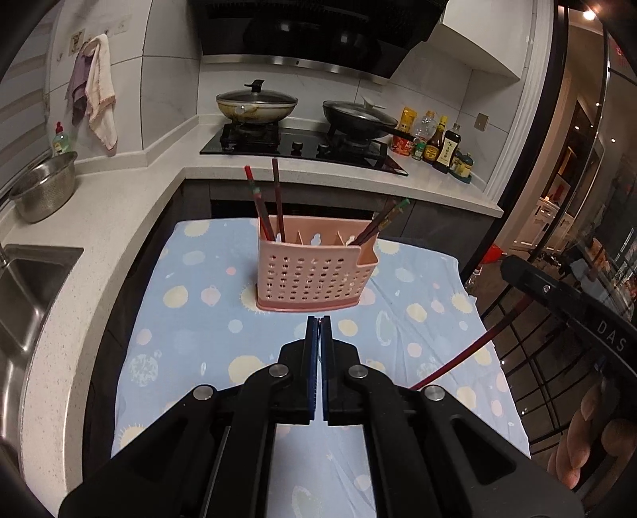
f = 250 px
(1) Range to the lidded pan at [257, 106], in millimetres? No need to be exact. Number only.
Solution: 691
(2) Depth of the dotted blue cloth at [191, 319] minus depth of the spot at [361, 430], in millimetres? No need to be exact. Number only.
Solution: 72
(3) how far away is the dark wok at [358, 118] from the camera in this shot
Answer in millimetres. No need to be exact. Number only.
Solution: 783
